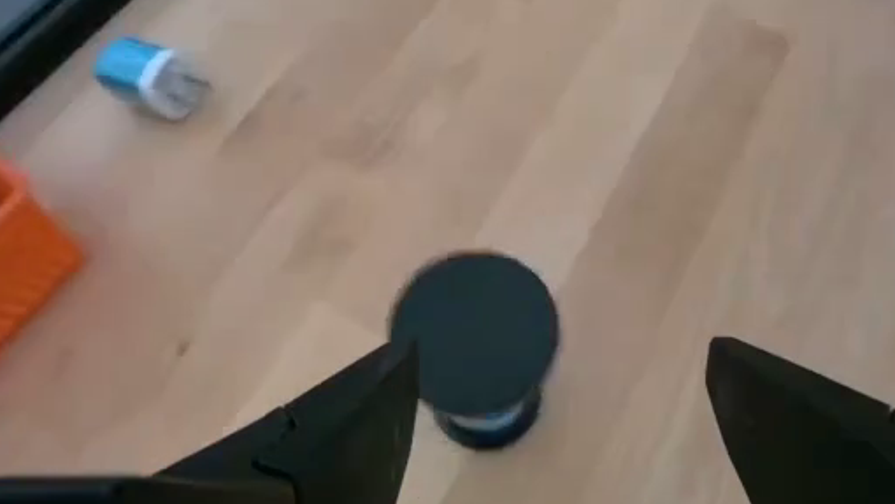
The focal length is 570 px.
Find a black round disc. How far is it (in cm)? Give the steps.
Position in the image: (474, 313)
Endpoints: (442, 260), (515, 402)
Size in the image = √((515 − 442)² + (402 − 260)²) = 160 px
True size ≈ 4.3 cm
Depth = focal length × true size ÷ size in the image = 570 × 4.3 ÷ 160 = 15.3 cm
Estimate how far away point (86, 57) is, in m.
0.313
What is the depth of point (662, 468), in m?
0.228
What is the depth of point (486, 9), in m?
0.322
